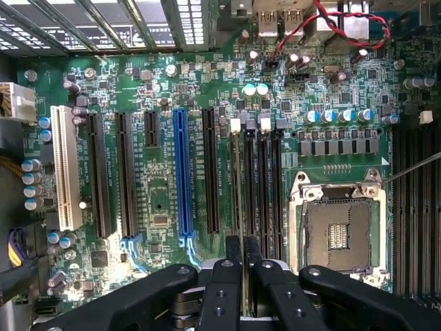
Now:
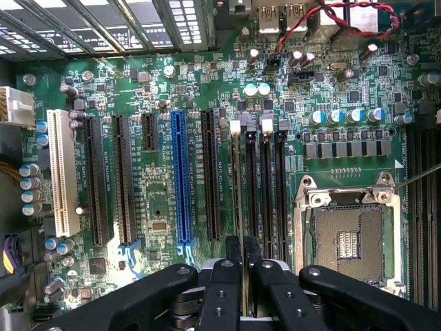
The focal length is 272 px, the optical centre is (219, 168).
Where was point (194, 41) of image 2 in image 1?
[197, 42]
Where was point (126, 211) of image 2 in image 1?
[129, 205]
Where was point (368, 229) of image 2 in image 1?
[356, 221]
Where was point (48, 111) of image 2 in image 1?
[52, 107]
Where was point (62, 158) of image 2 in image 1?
[66, 153]
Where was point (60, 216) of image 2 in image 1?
[64, 211]
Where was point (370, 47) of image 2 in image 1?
[361, 52]
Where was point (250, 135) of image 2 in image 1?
[249, 133]
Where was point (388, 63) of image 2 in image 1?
[376, 67]
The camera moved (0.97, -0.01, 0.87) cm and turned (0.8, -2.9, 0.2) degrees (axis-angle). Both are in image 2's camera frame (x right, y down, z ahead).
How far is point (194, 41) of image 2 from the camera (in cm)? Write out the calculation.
In image 1: (197, 42)
Lens distortion: small
Without the rotation = (197, 42) rotated by (-0.8, 2.9, -0.2) degrees = (210, 47)
Disparity in x = 210 - 194 = 16 px
Pixels from centre = 210 - 219 = -9 px
Depth = (focal length * move right - pixels from centre * move ahead) / disparity = (272 * 0.97 - (-9) * 0.87) / 16 = (263.84 - (-7.83)) / 16 = 271.67 / 16 = 17.0 cm
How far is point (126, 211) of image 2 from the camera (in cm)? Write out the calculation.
In image 1: (129, 205)
Lens distortion: small
Without the rotation = (129, 205) rotated by (-0.8, 2.9, -0.2) degrees = (144, 209)
Disparity in x = 144 - 126 = 18 px
Pixels from centre = 144 - 219 = -75 px
Depth = (focal length * move right - pixels from centre * move ahead) / disparity = (272 * 0.97 - (-75) * 0.87) / 18 = (263.84 - (-65.25)) / 18 = 329.09 / 18 = 18.3 cm
